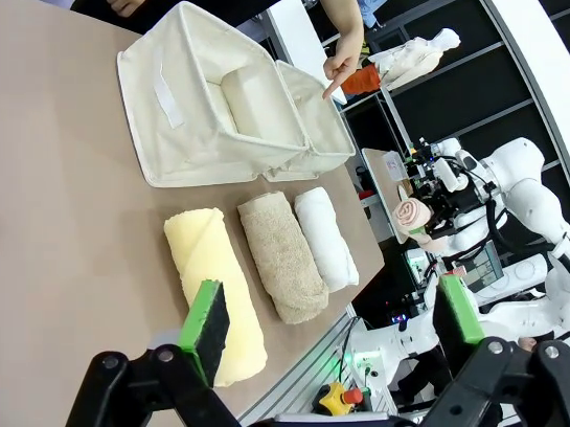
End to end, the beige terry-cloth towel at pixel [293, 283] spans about 8.0in.
